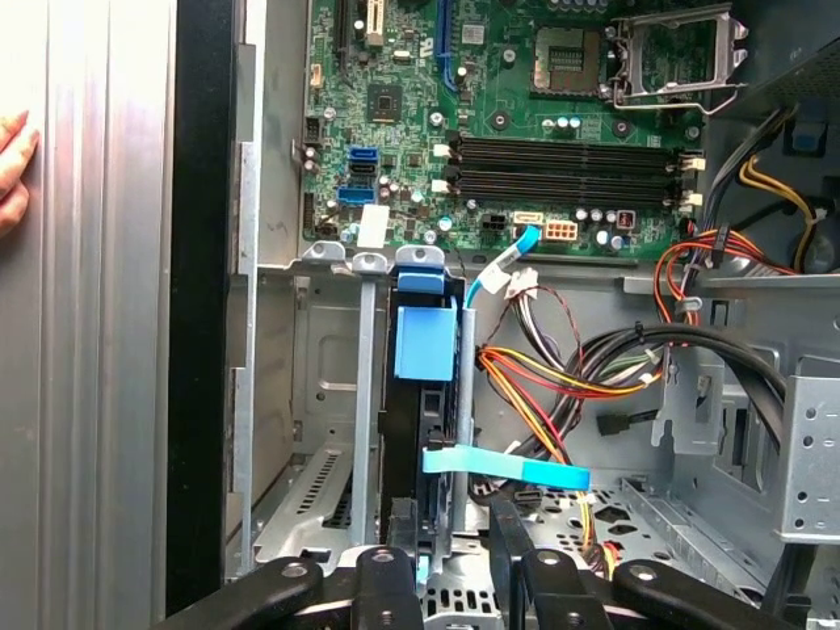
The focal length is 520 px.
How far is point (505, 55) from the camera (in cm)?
31.8
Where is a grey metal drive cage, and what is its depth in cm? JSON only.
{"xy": [330, 395], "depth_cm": 34.9}
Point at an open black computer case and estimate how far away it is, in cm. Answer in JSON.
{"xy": [208, 263], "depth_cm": 17.1}
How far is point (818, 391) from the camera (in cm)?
18.3
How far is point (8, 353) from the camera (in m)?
0.354
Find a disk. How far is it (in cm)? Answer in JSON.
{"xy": [423, 344], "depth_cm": 18.9}
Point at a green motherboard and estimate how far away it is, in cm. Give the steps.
Position in the image: (525, 118)
Edge pixels: (305, 129), (701, 129)
Size in the image = 701 - 305 = 396 px
True size ≈ 24.5 cm
Distance from the camera = focal length × true size / size in the image = 520 × 24.5 / 396 = 32.2 cm
